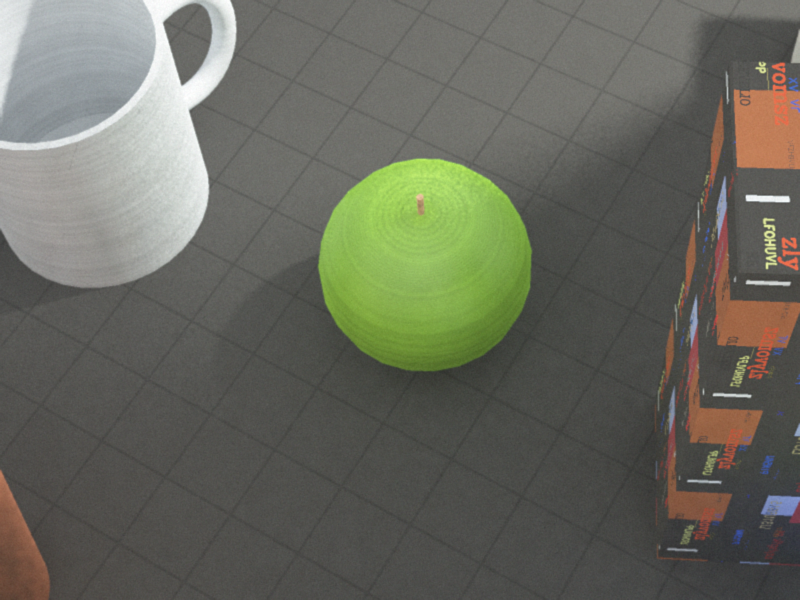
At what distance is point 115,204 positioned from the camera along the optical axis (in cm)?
57.4

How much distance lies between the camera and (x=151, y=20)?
0.57m

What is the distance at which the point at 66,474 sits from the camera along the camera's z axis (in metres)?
0.58

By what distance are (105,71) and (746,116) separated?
329mm

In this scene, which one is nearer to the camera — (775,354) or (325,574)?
(775,354)

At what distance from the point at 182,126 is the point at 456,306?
13.7 centimetres

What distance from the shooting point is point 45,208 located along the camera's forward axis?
567mm

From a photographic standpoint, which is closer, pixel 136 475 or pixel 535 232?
pixel 136 475

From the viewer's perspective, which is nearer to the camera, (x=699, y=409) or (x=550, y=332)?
(x=699, y=409)

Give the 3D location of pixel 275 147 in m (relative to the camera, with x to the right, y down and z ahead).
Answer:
(-0.054, -0.066, 0.650)

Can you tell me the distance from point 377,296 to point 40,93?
0.634ft

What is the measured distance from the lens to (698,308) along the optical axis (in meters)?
0.45

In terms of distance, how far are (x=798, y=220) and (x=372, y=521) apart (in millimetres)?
243

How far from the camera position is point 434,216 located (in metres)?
0.54

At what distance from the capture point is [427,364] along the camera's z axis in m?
0.56

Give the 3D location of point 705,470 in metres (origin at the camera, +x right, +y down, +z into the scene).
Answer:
(0.097, 0.054, 0.475)

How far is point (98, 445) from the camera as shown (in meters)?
0.58
